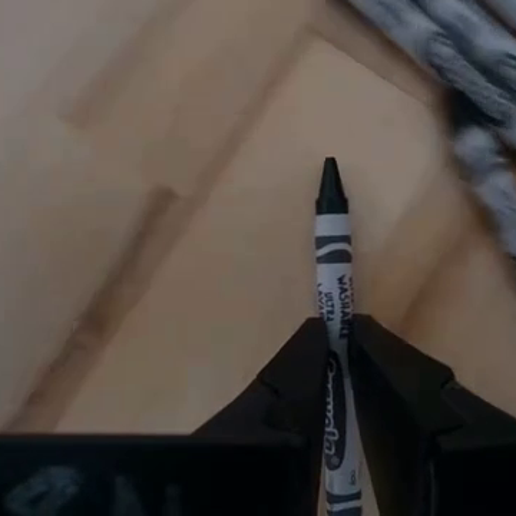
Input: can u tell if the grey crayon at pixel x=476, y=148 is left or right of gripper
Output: right
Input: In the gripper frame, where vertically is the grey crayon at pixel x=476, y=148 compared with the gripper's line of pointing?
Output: up: 4.5 cm
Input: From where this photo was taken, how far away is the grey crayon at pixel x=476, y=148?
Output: about 9.4 cm
